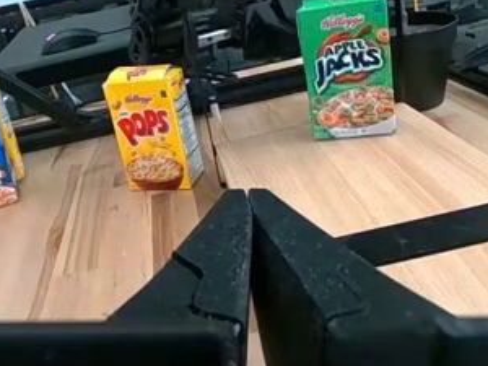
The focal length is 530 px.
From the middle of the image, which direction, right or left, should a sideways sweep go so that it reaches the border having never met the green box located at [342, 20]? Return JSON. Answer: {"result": "left"}
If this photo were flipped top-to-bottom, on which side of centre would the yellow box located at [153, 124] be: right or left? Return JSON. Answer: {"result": "left"}
